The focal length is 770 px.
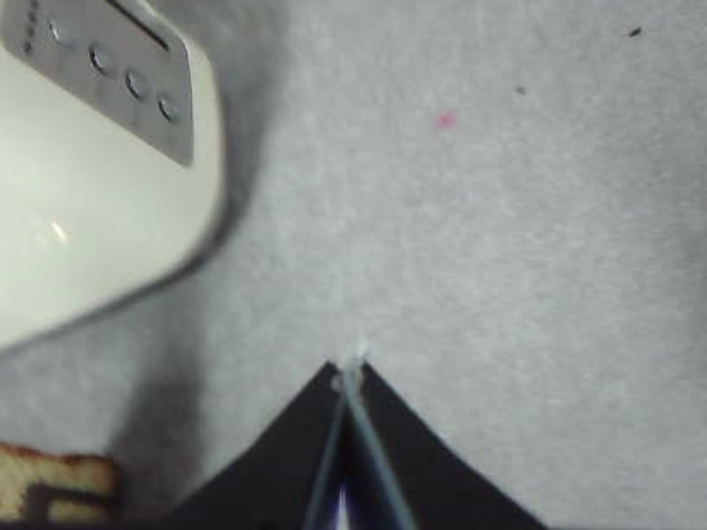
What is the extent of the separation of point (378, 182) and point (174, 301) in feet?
0.41

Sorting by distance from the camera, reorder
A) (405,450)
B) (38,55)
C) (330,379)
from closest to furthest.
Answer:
(405,450) → (330,379) → (38,55)

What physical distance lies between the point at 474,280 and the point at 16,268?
0.20 metres

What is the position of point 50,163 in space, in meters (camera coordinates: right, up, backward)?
(-0.118, 0.040, -0.302)

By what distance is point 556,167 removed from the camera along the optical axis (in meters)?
0.32

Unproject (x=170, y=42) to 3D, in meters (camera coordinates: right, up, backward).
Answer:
(-0.090, 0.110, -0.377)

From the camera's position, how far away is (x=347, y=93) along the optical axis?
0.39 metres

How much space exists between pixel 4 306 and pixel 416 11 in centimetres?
24.7

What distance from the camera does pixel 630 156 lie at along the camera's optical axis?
11.92 inches

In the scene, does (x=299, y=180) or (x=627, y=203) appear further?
(x=299, y=180)

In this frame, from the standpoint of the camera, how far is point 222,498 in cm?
8.6

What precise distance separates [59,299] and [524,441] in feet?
0.75

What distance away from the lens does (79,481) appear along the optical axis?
34.7 centimetres

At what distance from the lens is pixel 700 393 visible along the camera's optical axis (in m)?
0.26

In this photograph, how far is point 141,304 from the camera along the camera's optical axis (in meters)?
0.41

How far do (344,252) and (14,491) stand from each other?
6.51 inches

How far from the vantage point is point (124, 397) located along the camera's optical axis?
394 mm

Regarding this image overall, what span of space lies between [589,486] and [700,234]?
9.9 cm

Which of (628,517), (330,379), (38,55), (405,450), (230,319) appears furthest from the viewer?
(230,319)

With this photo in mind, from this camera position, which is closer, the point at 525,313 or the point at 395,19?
the point at 525,313

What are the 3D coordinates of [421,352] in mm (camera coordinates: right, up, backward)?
(28, -36, -320)

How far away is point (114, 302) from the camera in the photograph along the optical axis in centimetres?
42.0

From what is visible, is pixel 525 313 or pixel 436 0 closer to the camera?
pixel 525 313
